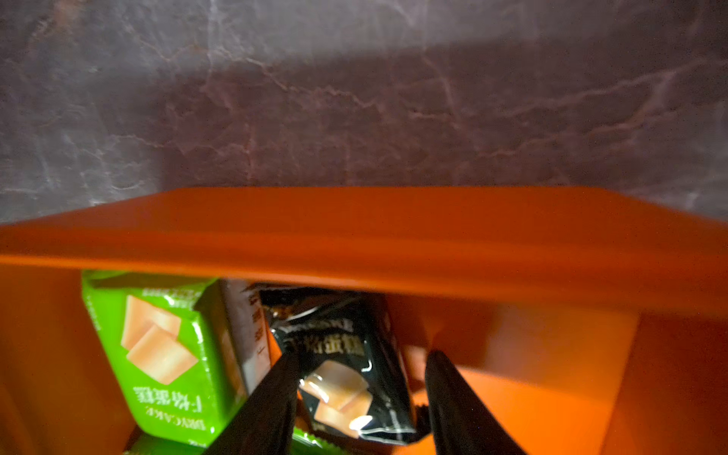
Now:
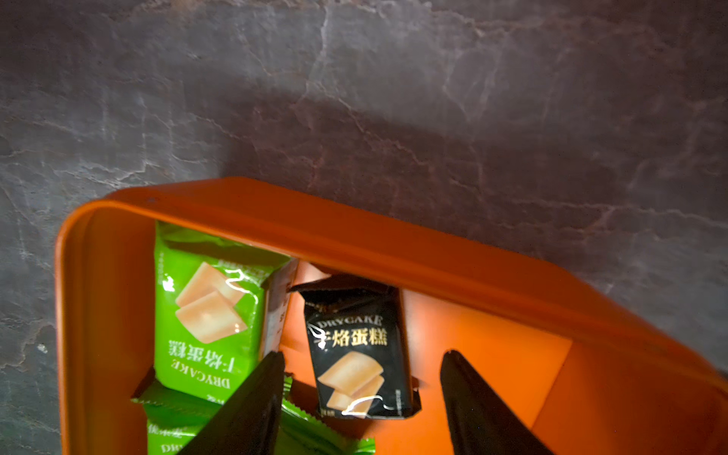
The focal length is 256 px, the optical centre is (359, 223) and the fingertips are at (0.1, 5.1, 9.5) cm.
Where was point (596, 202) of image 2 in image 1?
[638, 74]
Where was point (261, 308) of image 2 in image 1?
[208, 333]
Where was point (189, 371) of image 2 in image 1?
[163, 416]
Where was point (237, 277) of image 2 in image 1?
[167, 304]
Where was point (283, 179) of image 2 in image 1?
[220, 178]
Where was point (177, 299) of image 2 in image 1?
[122, 341]
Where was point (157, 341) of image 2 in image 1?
[124, 390]
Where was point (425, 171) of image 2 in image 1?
[374, 113]
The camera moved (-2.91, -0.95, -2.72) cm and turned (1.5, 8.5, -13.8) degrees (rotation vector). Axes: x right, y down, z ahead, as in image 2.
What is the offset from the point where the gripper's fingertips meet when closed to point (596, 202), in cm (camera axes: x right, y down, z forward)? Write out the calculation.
Same point in image 1: (638, 74)
Lens distortion: small, but non-square pixels can throw off triangulation
Estimated depth: about 10.7 cm
Right of the camera = (x - centre x) * depth / focal length = (596 - 359) * 10.7 / 256 = 9.9 cm
Down from the camera = (y - centre y) * depth / focal length = (202 - 223) * 10.7 / 256 = -0.9 cm
Offset = (right, down, depth) - fingertips = (9.9, -0.9, 10.7) - (0.1, 5.1, 9.5) = (9.8, -6.0, 1.2) cm
Between the fingers? no
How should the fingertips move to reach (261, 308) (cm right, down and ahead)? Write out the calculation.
Same point in image 1: (208, 333)
Lens distortion: small
Without the rotation = (208, 333) rotated by (-1.5, -8.5, 13.8) degrees = (123, 305)
Disparity in x = 123 - 261 = -138 px
Pixels from centre = 123 - 359 = -236 px
Depth = (focal length * move right - pixels from centre * move ahead) / disparity = (256 * (-2.91) - (-236) * (-2.72)) / (-138) = (-744.96 - 641.92) / (-138) = -1386.88 / (-138) = 10.0 cm
Right of the camera: about -3.9 cm
Down from the camera: about 3.1 cm
Offset = (right, down, depth) - fingertips = (-3.9, 3.1, 10.0) - (0.1, 5.1, 9.5) = (-4.0, -2.0, 0.5) cm
Between the fingers? maybe
